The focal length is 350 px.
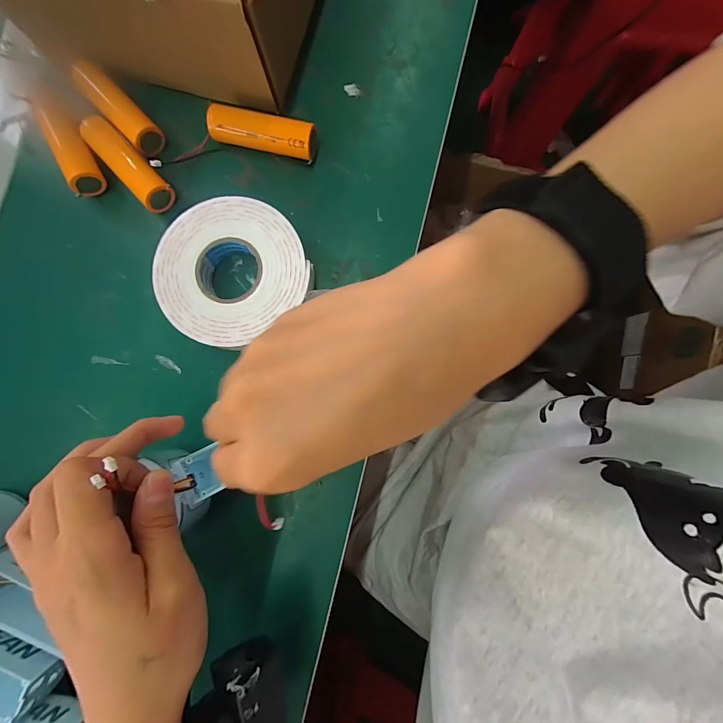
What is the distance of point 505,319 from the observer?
104mm

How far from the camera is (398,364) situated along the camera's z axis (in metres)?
0.100

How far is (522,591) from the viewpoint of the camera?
17.1 centimetres

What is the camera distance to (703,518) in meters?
0.116

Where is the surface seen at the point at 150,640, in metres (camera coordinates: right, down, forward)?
(-0.082, 0.108, 0.134)

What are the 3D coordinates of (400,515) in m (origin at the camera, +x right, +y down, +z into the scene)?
(0.041, 0.162, 0.367)

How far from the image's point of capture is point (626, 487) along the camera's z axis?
14.5 cm

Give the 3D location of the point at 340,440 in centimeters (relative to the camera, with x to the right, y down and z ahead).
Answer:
(-0.6, 2.2, 9.9)

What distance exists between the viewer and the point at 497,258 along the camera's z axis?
10.4 cm

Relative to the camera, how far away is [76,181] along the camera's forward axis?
9.25 inches

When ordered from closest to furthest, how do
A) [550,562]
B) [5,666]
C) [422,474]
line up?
[550,562] < [5,666] < [422,474]

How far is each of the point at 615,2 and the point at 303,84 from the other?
578 mm

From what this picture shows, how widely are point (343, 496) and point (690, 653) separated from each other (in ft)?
0.544

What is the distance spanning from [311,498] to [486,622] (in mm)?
118

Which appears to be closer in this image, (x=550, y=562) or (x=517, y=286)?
(x=517, y=286)

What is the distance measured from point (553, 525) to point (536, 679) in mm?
66

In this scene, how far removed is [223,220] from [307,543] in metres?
0.221

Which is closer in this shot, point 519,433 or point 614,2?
point 519,433

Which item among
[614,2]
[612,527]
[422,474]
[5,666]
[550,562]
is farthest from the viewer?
[614,2]

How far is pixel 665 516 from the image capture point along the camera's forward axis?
0.125 metres

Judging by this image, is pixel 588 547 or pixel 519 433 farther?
pixel 519 433

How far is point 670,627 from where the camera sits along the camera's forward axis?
12.3 centimetres

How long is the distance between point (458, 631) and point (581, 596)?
6.3 centimetres
